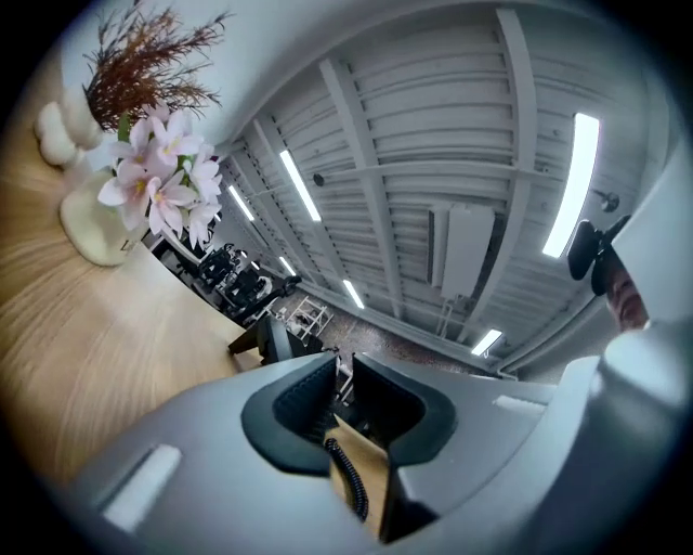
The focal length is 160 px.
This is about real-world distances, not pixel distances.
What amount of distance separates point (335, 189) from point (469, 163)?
6.856 ft

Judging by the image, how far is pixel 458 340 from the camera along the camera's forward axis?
127.44 inches

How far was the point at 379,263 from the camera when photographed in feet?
11.688

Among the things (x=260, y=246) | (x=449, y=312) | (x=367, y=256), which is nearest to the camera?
(x=449, y=312)

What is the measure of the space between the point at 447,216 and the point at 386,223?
95.9 centimetres

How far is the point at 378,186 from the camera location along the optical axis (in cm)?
203.6

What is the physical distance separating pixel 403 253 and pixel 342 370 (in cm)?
311.4

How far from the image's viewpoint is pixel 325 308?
5.142 m

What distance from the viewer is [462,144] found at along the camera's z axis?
1.188m

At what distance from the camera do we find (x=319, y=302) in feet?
17.461

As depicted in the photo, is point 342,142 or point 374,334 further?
point 374,334

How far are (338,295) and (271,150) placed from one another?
13.901ft

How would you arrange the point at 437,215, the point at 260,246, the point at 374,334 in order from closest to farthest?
the point at 437,215 → the point at 374,334 → the point at 260,246

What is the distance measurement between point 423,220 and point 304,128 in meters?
2.345

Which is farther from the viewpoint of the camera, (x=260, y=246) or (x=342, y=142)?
(x=260, y=246)

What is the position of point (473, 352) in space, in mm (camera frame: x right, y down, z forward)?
(2502, 1523, 2544)

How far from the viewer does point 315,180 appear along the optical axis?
6.561 feet

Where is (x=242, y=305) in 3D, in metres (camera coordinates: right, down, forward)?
(-2.237, 0.644, 3.144)

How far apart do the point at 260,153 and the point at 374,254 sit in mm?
3482

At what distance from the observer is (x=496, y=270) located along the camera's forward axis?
1625mm

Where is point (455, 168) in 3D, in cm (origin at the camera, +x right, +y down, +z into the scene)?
(120.6, -118.0, 141.5)

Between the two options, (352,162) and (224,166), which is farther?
(224,166)

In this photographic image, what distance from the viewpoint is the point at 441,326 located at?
335.2 centimetres
